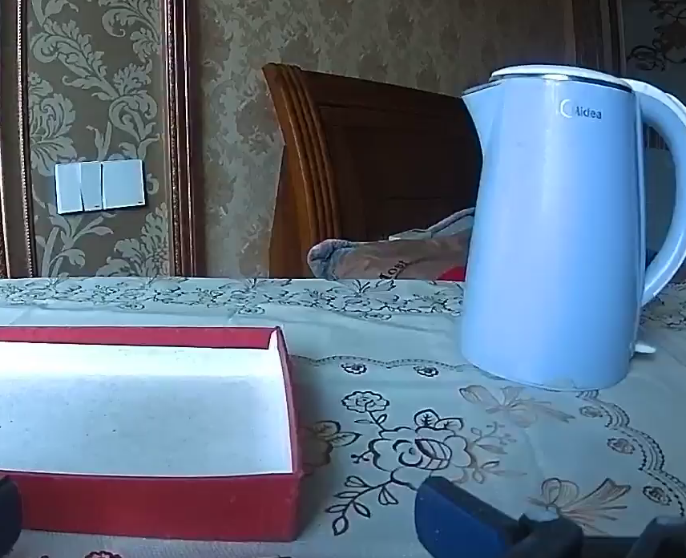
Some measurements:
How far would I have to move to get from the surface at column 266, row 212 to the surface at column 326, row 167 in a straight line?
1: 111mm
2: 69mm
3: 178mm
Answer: 3
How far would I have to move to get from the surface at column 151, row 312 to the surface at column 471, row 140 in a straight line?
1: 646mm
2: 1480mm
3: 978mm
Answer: 2
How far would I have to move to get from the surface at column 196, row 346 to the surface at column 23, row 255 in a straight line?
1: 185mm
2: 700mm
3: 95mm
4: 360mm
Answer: 2
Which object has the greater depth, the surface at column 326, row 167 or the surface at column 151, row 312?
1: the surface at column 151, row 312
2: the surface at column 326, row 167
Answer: 2
